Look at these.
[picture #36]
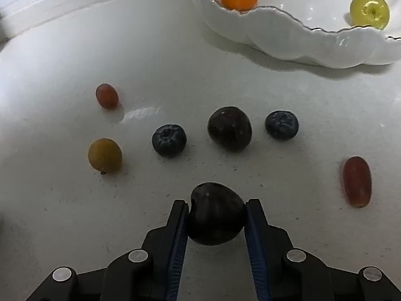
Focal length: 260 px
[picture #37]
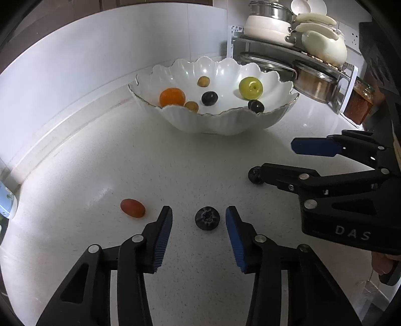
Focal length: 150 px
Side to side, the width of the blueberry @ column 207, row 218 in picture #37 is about 22 mm.
